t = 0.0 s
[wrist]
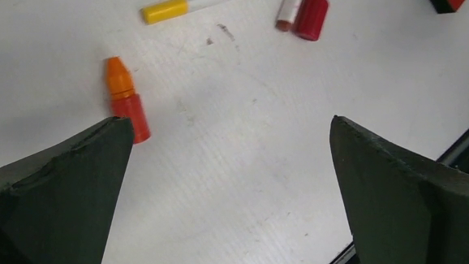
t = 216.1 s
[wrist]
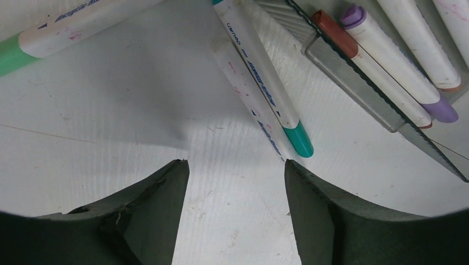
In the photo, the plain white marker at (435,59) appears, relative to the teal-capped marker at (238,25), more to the right.
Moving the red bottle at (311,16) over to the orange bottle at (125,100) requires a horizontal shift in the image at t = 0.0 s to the left.
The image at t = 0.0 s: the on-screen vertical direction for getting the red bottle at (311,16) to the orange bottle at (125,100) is down
